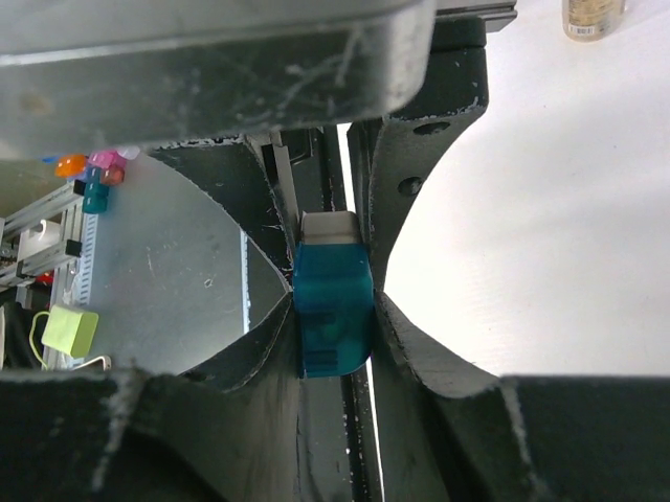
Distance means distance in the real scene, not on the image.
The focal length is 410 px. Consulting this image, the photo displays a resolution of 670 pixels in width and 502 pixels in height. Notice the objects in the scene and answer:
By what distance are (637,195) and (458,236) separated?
0.152 m

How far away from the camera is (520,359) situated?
1.156 ft

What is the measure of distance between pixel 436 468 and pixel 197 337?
0.529 metres

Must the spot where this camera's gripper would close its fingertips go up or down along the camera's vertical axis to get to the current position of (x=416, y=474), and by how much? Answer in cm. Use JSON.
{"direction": "down", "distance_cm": 2.2}

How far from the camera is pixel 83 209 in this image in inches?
28.67

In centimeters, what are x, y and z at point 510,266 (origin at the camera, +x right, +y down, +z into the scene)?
(15.7, 1.2, 37.6)

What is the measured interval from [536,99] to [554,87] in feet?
0.063

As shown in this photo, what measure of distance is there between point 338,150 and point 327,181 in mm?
43

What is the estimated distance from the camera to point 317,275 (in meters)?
0.126

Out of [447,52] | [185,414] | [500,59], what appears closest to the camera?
[185,414]

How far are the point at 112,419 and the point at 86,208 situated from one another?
0.822 metres

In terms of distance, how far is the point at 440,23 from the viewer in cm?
8.1

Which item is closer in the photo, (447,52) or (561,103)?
(447,52)

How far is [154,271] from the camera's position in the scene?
62.0 centimetres

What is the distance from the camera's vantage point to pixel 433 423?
0.165 ft

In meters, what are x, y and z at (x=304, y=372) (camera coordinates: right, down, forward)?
(-0.012, 0.039, 0.132)

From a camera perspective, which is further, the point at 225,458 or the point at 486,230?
the point at 486,230

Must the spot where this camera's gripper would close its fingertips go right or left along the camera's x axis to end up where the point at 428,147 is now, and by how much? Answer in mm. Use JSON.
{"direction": "right", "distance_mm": 24}

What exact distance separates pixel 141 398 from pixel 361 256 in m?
0.103

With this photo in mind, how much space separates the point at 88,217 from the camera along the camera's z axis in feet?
2.488

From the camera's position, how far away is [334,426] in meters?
0.420

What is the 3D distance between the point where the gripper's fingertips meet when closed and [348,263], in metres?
0.023

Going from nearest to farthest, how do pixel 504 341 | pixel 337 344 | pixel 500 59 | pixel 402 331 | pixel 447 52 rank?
pixel 447 52 < pixel 402 331 < pixel 337 344 < pixel 504 341 < pixel 500 59

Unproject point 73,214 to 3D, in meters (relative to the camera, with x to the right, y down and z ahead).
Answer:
(-0.515, -0.075, 0.784)

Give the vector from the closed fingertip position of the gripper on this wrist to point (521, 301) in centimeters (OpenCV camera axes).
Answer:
(16.3, 2.6, 21.4)

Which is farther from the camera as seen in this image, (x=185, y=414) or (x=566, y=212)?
(x=566, y=212)

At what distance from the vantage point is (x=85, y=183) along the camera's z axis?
0.759 m
